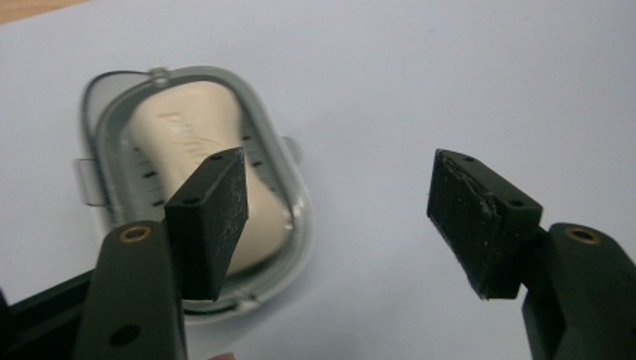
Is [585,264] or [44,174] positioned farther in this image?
[44,174]

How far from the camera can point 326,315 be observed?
18.1cm

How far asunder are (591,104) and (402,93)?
0.510 feet

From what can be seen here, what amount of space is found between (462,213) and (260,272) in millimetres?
93

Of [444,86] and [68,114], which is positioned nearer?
[68,114]

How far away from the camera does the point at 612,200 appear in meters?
0.230

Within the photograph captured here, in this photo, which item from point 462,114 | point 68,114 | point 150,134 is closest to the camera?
point 150,134

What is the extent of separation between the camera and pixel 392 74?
24.5cm

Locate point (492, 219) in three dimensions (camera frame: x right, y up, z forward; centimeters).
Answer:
(4.2, -0.9, 7.7)

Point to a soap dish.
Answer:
[296, 218]

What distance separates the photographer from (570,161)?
0.776ft

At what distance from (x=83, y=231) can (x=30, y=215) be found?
0.097ft

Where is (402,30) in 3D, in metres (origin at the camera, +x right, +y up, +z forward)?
(0.068, 0.120, 0.261)

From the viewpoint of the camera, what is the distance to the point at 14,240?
0.171m

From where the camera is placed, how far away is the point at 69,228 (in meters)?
0.177

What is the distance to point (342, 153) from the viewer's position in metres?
0.217

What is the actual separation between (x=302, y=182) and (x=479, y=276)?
0.443ft

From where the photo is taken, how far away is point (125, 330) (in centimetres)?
5.2

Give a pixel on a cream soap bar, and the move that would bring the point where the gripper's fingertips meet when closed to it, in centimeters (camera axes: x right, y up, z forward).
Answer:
[180,128], offset (-6.9, 2.0, 4.3)
